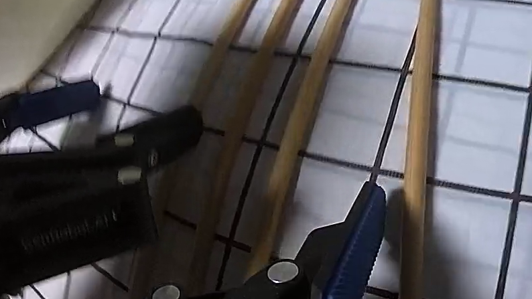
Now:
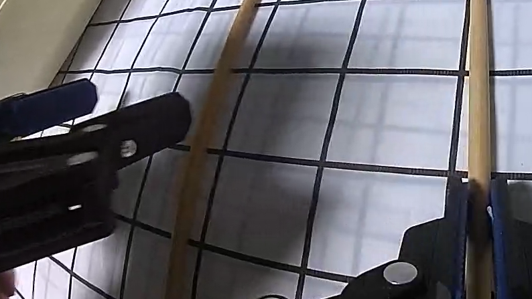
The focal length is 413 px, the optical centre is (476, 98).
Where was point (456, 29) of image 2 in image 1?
[528, 41]
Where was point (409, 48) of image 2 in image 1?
[476, 56]
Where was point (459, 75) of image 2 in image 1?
[529, 92]
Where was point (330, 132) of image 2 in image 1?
[387, 137]
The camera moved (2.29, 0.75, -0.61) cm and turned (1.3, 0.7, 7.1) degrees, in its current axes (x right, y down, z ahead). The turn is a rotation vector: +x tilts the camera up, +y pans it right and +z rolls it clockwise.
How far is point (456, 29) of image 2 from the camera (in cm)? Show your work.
Match in image 1: (528, 41)
Lens distortion: small
With the camera's turn undone = (528, 41) rotated by (-1.3, -0.7, -7.1) degrees = (516, 45)
Shift in x = 516 − 456 = 60 px
Pixels from centre = 516 − 476 = 40 px
Depth = (focal length × move right − pixels from centre × move ahead) ÷ shift = (413 × 2.29 − 40 × (-0.61)) ÷ 60 = (945.77 − (-24.4)) ÷ 60 = 970.17 ÷ 60 = 16.2 cm
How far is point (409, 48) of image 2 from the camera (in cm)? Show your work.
Match in image 1: (476, 56)
Lens distortion: small
With the camera's turn undone = (476, 56) rotated by (-1.3, -0.7, -7.1) degrees = (466, 66)
Shift in x = 466 − 409 = 57 px
Pixels from centre = 466 − 476 = -10 px
Depth = (focal length × move right − pixels from centre × move ahead) ÷ shift = (413 × 2.29 − (-10) × (-0.61)) ÷ 57 = (945.77 − 6.1) ÷ 57 = 939.67 ÷ 57 = 16.5 cm
